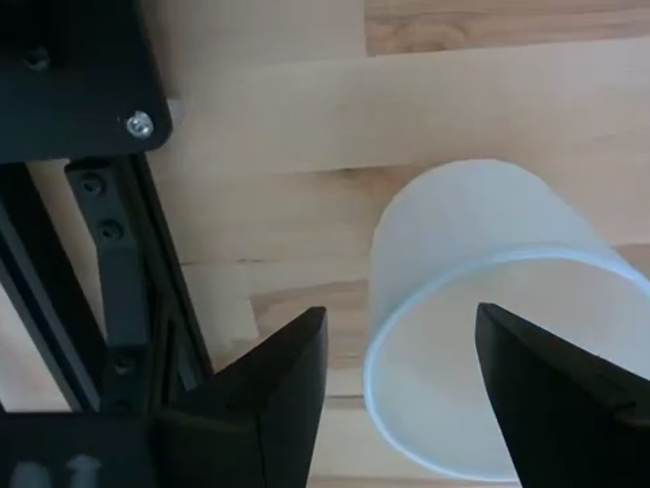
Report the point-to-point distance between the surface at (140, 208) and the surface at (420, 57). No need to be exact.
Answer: 13 cm
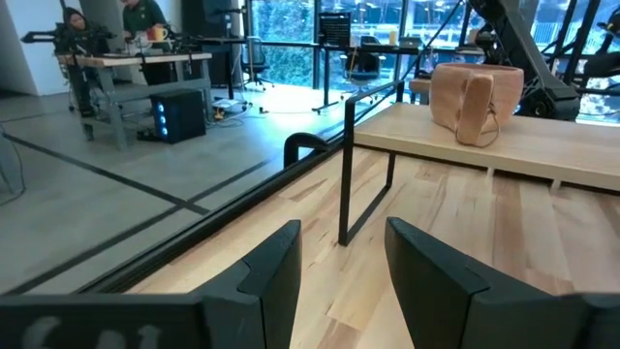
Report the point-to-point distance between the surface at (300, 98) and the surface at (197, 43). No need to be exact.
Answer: 172 cm
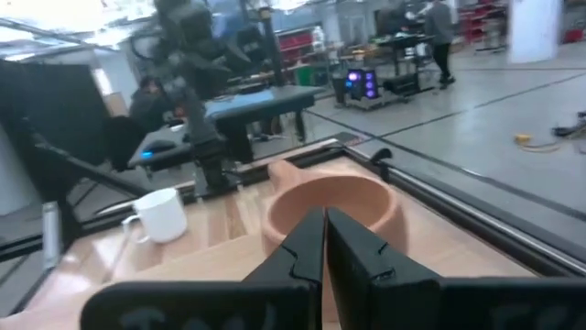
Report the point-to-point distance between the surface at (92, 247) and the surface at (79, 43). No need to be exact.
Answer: 432 cm
